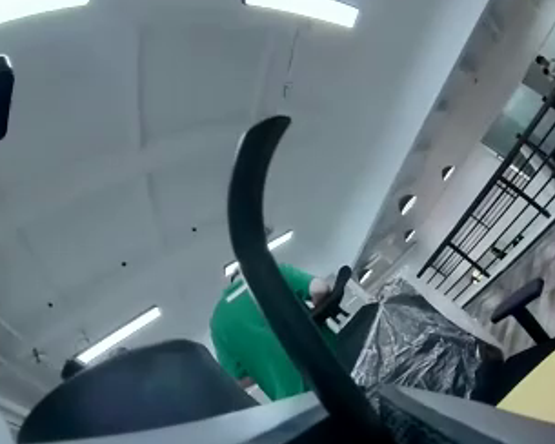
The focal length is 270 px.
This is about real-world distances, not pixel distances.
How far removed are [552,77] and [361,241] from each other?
502.4 centimetres

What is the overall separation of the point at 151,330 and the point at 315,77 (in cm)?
463.5

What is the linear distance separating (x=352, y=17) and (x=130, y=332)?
4.044 meters

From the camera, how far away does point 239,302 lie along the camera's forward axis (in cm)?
117.7

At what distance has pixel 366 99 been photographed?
3.768 m

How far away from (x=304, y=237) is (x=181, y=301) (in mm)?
2684

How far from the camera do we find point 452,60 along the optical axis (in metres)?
2.669

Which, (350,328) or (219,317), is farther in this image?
(219,317)

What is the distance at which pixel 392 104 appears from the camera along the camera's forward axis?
11.534 ft

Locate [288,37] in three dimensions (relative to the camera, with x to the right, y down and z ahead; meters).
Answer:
(0.015, -2.180, 3.058)

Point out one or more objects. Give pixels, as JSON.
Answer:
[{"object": "thin strip", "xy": [262, 250]}]

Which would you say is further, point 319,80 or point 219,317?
point 319,80

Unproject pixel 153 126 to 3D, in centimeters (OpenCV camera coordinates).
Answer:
(-132.5, -99.6, 293.7)

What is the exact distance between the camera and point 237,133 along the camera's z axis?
3667 mm

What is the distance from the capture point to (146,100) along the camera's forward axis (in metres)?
2.706

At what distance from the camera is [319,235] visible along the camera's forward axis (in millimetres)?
5626

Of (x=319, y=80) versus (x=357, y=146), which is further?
(x=357, y=146)

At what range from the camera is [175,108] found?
2.948 metres
